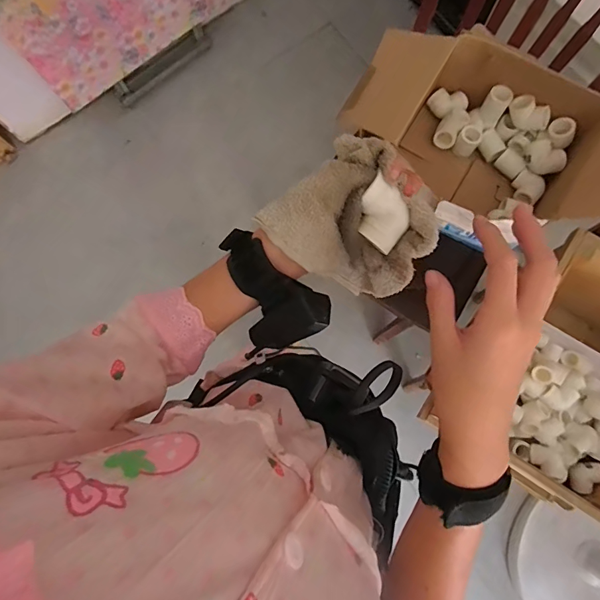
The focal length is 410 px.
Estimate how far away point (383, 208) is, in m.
0.303
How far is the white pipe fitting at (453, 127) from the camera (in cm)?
64.6
